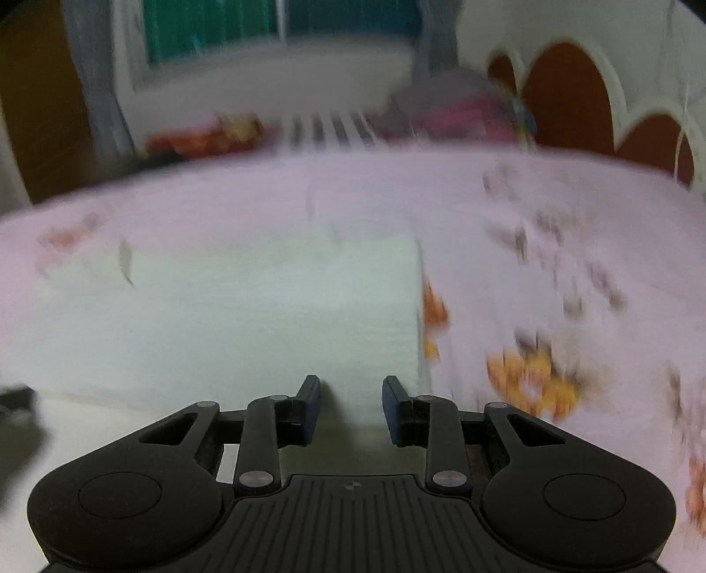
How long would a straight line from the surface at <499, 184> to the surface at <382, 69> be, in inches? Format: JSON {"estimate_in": 59.6}
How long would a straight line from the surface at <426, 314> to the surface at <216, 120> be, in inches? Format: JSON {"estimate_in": 70.2}
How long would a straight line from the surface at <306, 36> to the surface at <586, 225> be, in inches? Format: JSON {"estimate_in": 66.1}
